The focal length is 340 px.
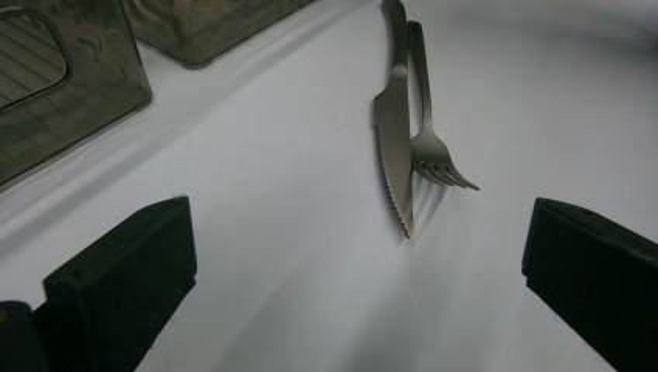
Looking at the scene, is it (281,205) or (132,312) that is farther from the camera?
(281,205)

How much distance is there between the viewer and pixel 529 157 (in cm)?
19.6

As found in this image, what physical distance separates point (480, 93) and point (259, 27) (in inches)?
6.28

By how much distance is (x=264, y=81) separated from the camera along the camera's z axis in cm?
21.1

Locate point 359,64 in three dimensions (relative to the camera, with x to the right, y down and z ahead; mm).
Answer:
(21, -84, 232)

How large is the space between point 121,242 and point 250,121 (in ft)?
0.43

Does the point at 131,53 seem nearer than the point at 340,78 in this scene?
Yes

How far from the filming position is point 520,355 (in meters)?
0.13

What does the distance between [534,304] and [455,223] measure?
4.6 cm

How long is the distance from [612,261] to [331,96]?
0.17 meters

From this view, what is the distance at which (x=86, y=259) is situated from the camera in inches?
2.38

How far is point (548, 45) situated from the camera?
0.914 feet

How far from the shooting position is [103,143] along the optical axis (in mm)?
168

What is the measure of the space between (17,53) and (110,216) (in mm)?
69

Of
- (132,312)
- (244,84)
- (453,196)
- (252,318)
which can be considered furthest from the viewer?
(244,84)

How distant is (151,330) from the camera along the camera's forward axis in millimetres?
71

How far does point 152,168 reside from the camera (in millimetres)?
163

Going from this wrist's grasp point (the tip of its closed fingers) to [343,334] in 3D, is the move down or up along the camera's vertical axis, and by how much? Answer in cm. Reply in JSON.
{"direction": "down", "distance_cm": 4.9}

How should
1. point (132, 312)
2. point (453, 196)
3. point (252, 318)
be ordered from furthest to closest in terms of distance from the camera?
point (453, 196), point (252, 318), point (132, 312)

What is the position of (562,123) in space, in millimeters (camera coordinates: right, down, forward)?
(152, -41, 218)

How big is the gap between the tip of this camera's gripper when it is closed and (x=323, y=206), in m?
0.05

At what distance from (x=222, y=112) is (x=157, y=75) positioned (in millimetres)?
52

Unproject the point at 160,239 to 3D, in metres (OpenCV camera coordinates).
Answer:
(-0.036, 0.011, 0.072)

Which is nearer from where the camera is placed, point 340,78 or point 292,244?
point 292,244

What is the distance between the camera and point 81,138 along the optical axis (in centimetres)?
16.3

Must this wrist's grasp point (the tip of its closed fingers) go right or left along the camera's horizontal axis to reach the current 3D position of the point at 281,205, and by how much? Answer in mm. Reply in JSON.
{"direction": "left", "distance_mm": 32}

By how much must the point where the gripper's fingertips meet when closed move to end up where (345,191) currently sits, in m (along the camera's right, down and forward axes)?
(-0.002, -0.005, 0.053)
